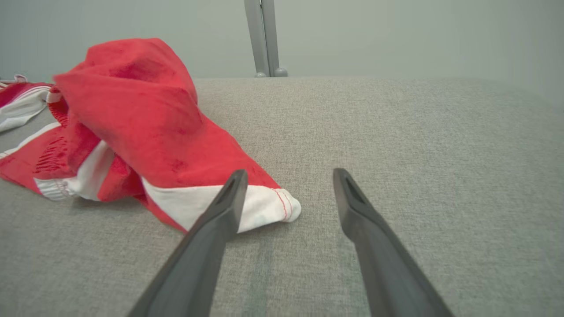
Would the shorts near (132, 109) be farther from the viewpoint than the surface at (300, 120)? No
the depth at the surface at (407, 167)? Roughly 16.6 cm
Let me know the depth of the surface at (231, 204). Roughly 8.3 cm
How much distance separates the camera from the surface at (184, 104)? Roughly 12.9 cm
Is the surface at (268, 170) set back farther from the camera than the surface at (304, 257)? Yes
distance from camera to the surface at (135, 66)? Roughly 12.6 cm
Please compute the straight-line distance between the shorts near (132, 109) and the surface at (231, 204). Roughly 7.6 cm
